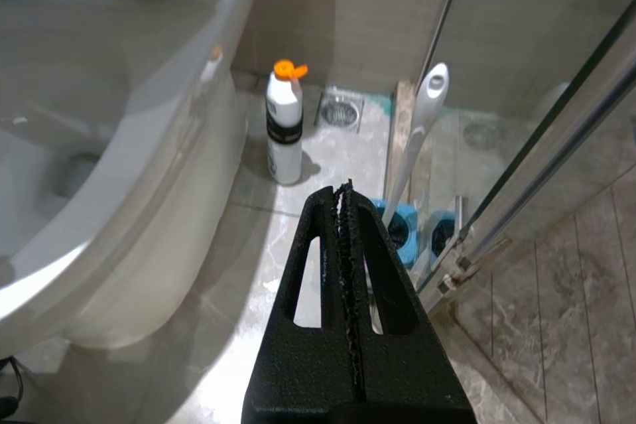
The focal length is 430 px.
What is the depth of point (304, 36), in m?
0.88
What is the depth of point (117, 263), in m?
0.42
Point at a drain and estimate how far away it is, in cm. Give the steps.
Position in the image: (338, 111)
Opposite edges: (320, 111), (359, 116)
Size in the image = √((359 − 320)² + (116 − 111)²) = 39 px
Physical size ≈ 8.5 cm
Depth = focal length × physical size / size in the image = 430 × 8.5 / 39 = 93.7 cm
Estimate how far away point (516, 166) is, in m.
0.33
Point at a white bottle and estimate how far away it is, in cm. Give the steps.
Position in the image: (282, 88)
Opposite edges: (266, 121), (302, 123)
Size in the image = √((302 − 266)² + (123 − 121)²) = 36 px
Physical size ≈ 5.8 cm
Depth = focal length × physical size / size in the image = 430 × 5.8 / 36 = 69.3 cm
